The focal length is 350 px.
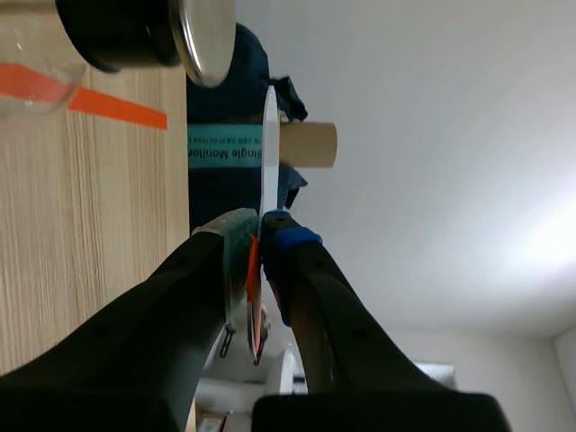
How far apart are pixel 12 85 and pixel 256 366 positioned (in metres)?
2.479

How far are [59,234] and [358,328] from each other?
256mm

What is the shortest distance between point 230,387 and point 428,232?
162.9cm

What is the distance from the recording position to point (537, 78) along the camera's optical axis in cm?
95.0

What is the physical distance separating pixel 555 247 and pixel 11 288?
179.5 cm

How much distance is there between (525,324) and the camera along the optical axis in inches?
81.14

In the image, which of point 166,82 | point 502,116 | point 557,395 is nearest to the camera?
point 166,82

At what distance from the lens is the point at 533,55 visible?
912mm

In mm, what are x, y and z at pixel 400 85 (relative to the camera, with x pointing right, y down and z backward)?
(309, -369, -1008)

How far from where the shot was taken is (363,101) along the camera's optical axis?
3.459ft

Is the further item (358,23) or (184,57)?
(358,23)

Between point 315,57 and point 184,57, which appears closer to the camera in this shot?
point 184,57

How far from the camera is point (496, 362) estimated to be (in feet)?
7.134

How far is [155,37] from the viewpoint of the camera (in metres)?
0.100

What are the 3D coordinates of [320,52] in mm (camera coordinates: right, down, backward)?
(75, -445, -964)

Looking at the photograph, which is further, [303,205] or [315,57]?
[303,205]

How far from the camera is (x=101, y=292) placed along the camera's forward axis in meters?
0.300

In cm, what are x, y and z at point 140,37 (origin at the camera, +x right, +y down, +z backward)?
(-4.4, -5.1, -9.9)

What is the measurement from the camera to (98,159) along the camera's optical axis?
0.951 ft

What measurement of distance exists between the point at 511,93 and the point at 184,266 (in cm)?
116.4

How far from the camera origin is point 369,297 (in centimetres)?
200.3

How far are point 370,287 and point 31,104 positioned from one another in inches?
72.92

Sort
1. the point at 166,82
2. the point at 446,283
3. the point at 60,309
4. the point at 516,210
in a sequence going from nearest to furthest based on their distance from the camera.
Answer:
the point at 60,309
the point at 166,82
the point at 516,210
the point at 446,283
